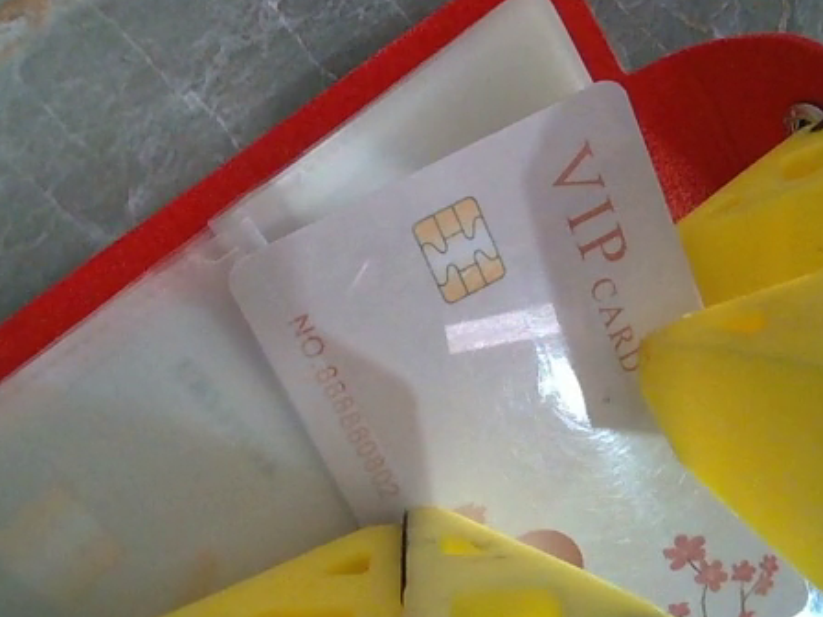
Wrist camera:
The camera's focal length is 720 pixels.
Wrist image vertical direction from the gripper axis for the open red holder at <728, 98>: up
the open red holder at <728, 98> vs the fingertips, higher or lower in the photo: higher
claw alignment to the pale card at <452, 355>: right by 0.4 cm, then up by 2.4 cm
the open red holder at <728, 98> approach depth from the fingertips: 6.8 cm
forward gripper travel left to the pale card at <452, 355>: 0.8 cm
